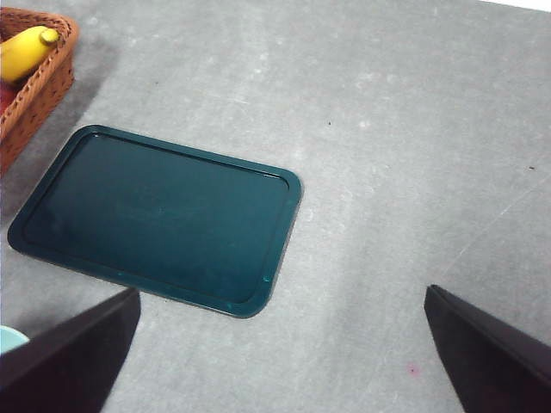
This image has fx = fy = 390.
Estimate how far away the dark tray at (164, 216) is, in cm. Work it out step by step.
Physical size ≈ 27.4 cm
Edge pixels: (40, 182), (285, 250)
Size in pixels = √((285 − 40)² + (250 − 182)²) = 254 px
Distance from the camera = focal length × physical size / size in pixels = 390 × 27.4 / 254 = 42.1 cm
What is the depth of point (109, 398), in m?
0.319
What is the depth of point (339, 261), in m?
0.378
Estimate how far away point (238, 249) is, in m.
0.380
